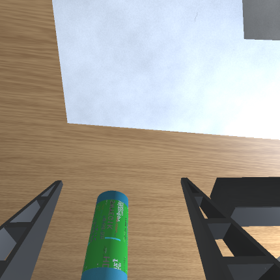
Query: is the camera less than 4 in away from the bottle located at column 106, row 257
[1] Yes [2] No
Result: 2
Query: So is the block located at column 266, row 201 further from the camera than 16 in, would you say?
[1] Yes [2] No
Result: 2
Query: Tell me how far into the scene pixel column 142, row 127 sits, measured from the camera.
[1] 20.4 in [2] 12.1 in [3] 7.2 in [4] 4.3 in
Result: 3
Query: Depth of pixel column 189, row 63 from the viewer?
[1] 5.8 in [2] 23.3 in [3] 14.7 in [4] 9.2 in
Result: 1
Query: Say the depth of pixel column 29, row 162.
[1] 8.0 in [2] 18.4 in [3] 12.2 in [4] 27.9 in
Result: 1
